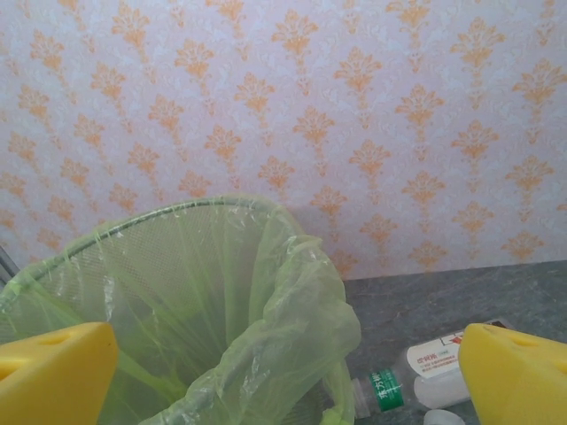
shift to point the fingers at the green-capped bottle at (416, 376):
14.1 cm right / 25.6 cm down
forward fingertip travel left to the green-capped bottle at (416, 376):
18.9 cm
